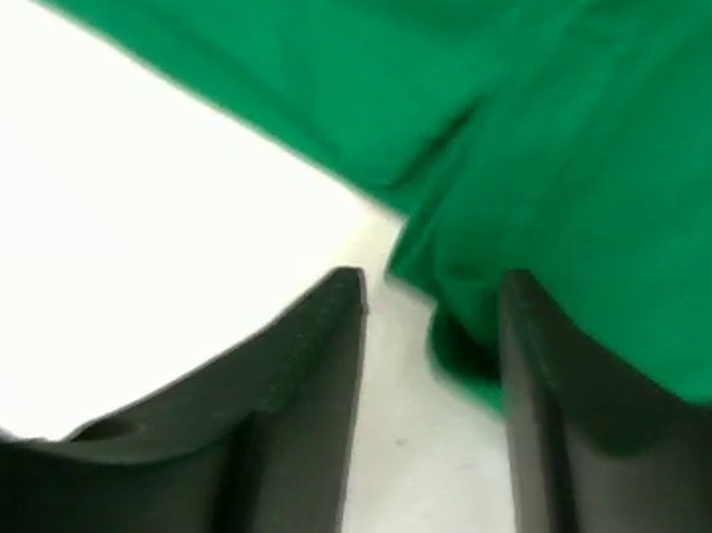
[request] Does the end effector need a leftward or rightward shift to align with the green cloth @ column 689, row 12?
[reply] right
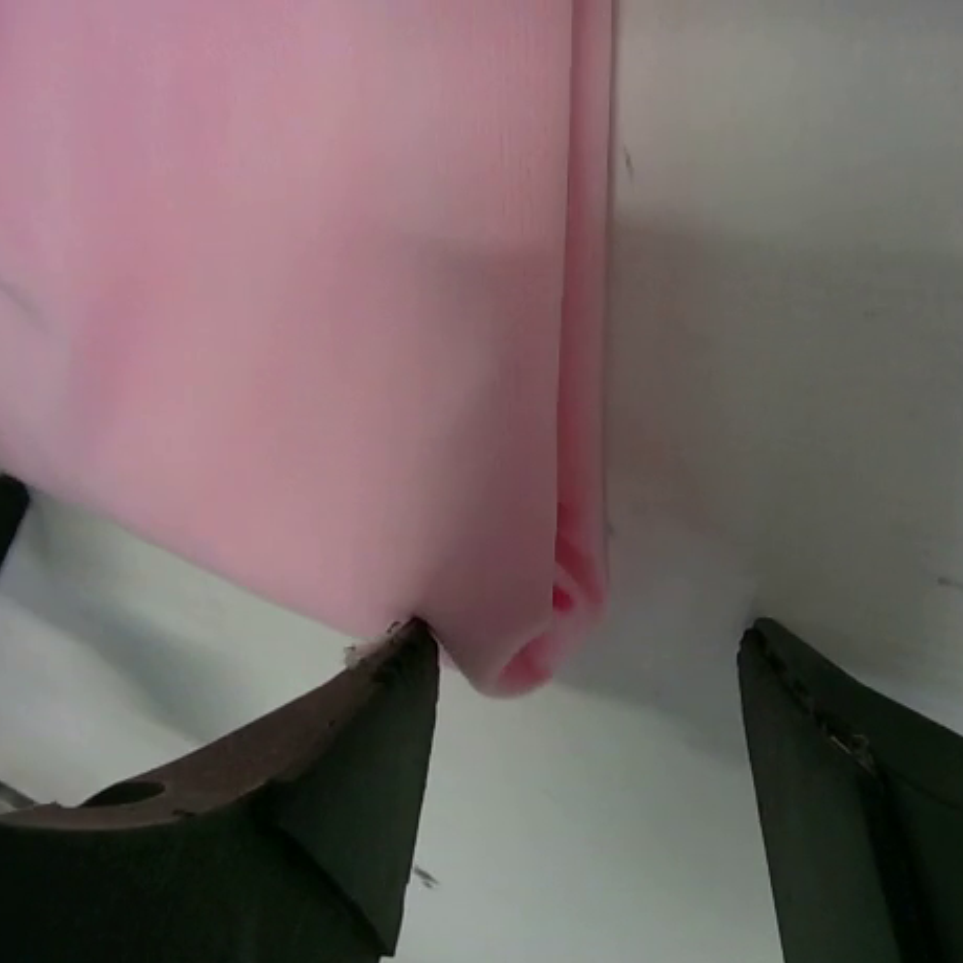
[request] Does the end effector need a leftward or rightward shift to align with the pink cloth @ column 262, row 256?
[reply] left
